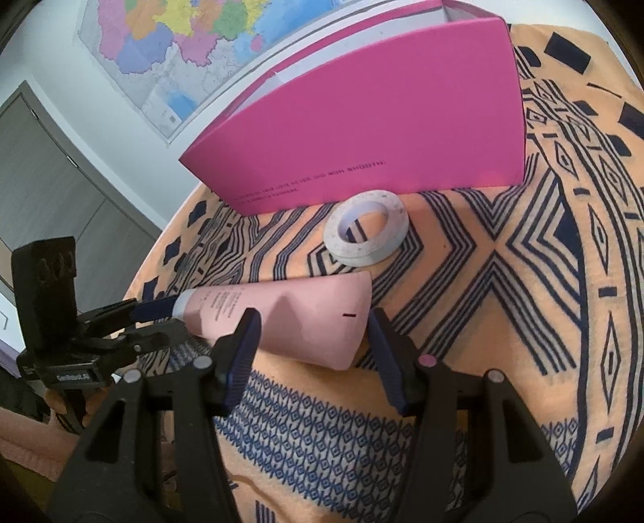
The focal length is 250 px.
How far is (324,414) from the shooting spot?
0.107m

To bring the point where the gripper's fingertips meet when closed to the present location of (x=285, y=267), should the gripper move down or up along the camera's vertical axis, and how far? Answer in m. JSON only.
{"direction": "up", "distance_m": 0.025}

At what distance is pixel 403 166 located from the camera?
0.147m

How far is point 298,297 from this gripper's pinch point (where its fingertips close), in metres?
0.016

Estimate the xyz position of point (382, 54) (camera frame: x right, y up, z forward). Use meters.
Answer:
(0.034, 0.094, 0.087)

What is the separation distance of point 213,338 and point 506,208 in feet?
0.693

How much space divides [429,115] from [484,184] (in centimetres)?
6.1

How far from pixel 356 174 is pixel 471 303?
0.381ft

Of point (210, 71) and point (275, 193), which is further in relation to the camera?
point (210, 71)

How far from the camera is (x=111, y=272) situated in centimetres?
103.9

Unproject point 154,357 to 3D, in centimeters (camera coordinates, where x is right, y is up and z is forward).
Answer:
(-18.2, -12.1, 22.6)

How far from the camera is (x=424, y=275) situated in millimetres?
125

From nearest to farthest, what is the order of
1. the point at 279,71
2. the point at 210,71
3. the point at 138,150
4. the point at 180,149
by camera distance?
the point at 279,71, the point at 210,71, the point at 180,149, the point at 138,150

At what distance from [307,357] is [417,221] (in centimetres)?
10.4

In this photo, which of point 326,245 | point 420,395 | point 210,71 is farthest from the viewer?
point 210,71

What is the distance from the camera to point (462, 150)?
0.116m

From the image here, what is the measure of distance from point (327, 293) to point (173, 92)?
0.662 m

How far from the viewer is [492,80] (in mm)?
72

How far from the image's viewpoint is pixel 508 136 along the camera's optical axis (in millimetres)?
92

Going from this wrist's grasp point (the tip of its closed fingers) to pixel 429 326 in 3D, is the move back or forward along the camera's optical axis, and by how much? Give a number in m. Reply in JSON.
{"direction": "back", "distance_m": 0.022}

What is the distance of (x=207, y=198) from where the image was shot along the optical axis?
42.7 centimetres

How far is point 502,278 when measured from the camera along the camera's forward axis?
0.096 meters

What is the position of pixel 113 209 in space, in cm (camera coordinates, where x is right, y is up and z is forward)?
(-113.2, 24.2, 106.2)

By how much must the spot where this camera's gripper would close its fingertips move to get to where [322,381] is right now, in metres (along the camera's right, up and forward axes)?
(0.004, -0.033, -0.010)

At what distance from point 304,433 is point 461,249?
0.425 feet

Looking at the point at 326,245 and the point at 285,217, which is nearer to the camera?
the point at 326,245

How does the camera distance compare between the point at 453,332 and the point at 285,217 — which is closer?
the point at 453,332
